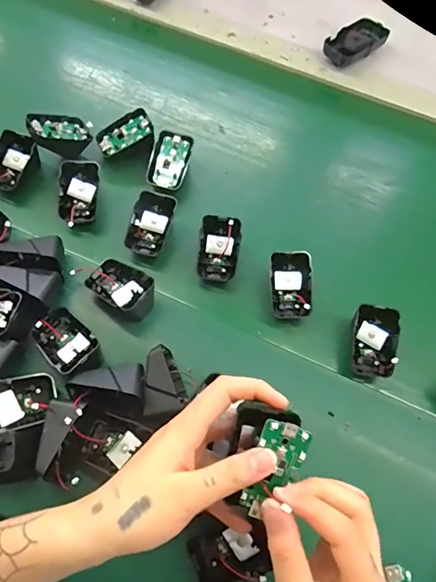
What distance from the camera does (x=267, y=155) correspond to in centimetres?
56.8

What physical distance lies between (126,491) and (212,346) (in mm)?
206

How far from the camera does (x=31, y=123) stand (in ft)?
1.630

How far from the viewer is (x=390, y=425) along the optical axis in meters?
0.415

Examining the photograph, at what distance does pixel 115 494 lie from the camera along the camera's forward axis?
0.261 m

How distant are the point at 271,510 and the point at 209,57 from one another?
0.628 m

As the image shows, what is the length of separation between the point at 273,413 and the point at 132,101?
486 millimetres

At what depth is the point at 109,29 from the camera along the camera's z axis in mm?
674

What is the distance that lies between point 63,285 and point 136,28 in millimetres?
462

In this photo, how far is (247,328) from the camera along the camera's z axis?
0.461 meters

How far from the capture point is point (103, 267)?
0.453 m

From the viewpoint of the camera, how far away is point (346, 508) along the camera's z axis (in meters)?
0.266

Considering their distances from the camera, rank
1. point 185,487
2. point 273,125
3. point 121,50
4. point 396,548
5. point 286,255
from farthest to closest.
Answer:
1. point 121,50
2. point 273,125
3. point 286,255
4. point 396,548
5. point 185,487

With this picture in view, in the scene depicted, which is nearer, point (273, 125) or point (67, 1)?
point (273, 125)

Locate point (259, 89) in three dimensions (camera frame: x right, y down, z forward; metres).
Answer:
(0.059, -0.289, 0.627)

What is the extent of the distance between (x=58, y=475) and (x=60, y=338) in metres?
0.125

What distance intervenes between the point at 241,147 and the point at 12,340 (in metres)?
0.362

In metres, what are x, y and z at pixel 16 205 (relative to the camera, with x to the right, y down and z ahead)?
(-0.242, -0.103, 0.524)

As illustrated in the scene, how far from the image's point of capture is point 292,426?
281mm

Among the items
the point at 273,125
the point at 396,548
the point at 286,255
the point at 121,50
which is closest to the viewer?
the point at 396,548

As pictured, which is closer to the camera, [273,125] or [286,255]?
[286,255]

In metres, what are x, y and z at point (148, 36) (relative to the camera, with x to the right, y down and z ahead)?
(-0.108, -0.397, 0.680)

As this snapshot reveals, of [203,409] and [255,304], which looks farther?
[255,304]
